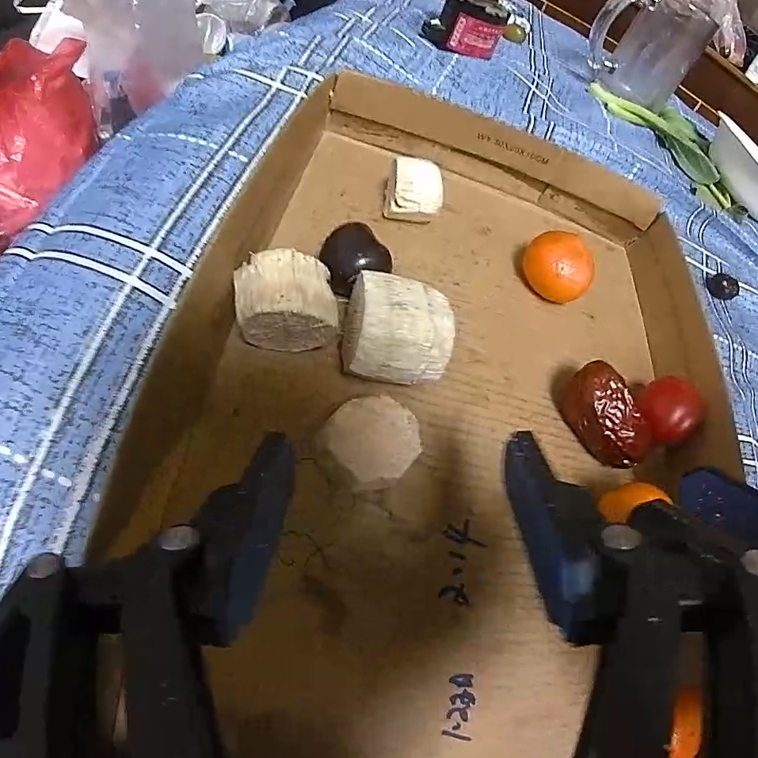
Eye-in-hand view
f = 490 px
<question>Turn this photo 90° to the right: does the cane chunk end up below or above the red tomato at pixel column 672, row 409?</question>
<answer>above</answer>
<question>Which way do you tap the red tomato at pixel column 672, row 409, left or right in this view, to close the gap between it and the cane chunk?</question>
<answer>left</answer>
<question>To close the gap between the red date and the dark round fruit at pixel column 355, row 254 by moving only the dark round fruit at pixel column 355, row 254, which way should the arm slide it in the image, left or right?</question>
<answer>right</answer>
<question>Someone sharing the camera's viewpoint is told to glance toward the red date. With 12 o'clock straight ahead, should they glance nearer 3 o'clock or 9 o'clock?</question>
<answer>3 o'clock</answer>
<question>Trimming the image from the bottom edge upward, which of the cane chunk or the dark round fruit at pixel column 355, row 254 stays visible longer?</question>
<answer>the dark round fruit</answer>
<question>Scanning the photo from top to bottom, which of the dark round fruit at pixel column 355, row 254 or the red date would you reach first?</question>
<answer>the dark round fruit</answer>
